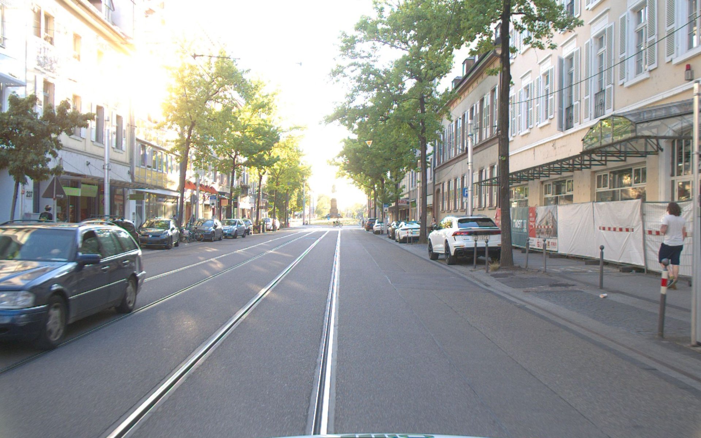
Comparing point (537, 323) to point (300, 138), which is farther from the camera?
point (300, 138)

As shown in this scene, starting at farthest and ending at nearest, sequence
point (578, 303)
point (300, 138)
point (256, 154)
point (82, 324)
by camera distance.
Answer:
point (300, 138), point (256, 154), point (578, 303), point (82, 324)

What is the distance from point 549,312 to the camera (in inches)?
409

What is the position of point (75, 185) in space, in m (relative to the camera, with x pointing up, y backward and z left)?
(1.67, -34.46, 16.39)

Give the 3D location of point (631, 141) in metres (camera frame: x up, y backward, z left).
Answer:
(2.07, -17.20, -8.02)

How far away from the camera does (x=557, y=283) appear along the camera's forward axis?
1452 cm

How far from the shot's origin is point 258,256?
23.2m

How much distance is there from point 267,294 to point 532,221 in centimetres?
1743

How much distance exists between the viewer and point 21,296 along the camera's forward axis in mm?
6878

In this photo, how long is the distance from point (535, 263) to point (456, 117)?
2937cm

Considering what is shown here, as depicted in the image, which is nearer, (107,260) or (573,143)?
(107,260)

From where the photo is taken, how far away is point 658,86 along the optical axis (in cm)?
1732

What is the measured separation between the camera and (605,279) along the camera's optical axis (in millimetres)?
13661

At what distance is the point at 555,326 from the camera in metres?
9.01

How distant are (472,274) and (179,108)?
2303 centimetres

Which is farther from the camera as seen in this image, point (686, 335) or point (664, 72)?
point (664, 72)

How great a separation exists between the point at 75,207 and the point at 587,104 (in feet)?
92.7

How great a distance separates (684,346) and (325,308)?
543 cm

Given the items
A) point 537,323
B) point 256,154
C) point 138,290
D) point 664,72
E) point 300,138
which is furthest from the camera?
point 300,138

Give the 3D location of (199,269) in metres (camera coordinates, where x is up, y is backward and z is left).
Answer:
(-1.51, -17.34, 4.62)

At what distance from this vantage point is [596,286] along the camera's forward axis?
13.7 m

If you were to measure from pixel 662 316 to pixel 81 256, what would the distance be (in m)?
9.00

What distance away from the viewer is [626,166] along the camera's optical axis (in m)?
19.5
